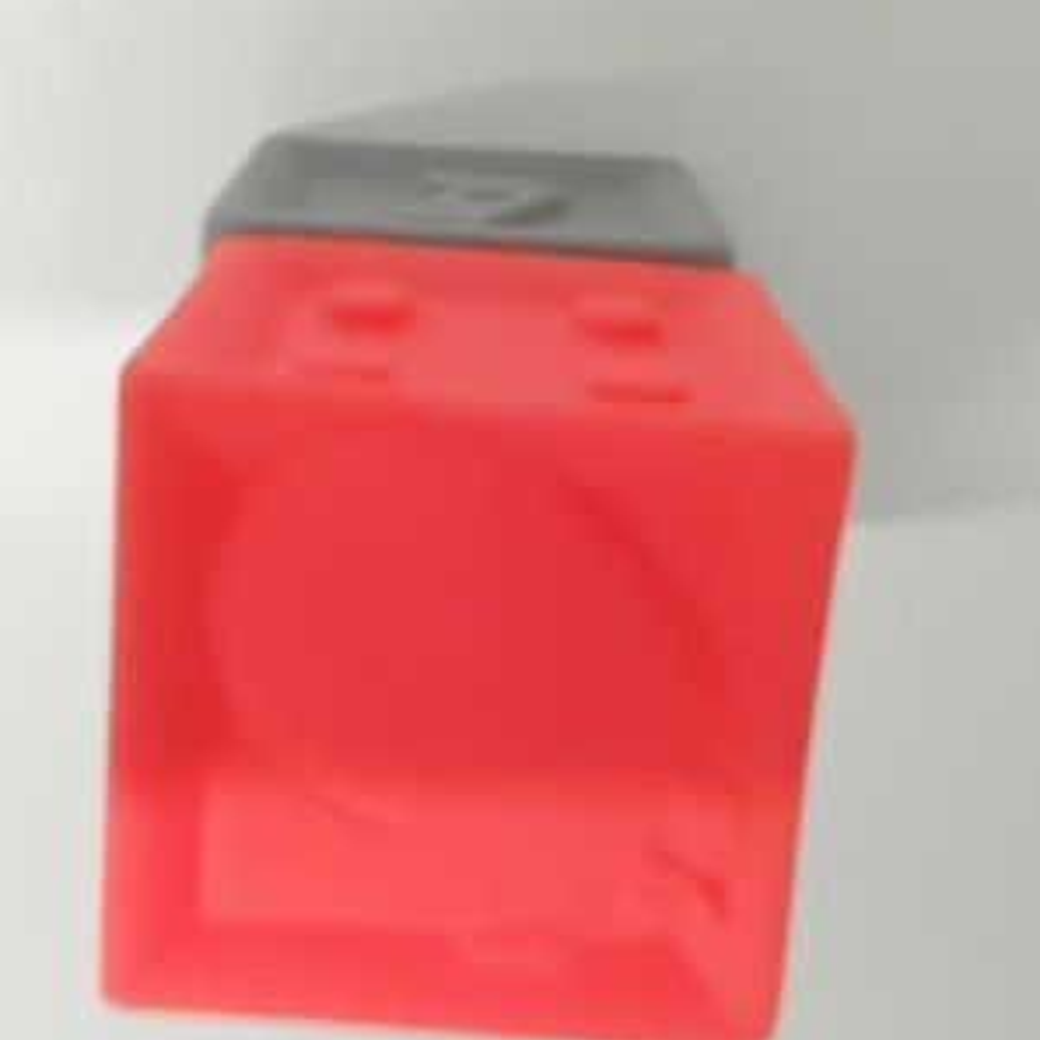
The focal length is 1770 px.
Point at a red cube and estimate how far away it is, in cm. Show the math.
Position in the image: (481, 520)
Opposite edges: (119, 611), (818, 666)
Size in the image = √((818 − 119)² + (666 − 611)²) = 701 px
Actual size ≈ 5.4 cm
Distance from the camera = focal length × actual size / size in the image = 1770 × 5.4 / 701 = 13.6 cm
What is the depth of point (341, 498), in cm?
13.4
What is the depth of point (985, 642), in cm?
24.9
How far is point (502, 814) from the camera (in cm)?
14.1
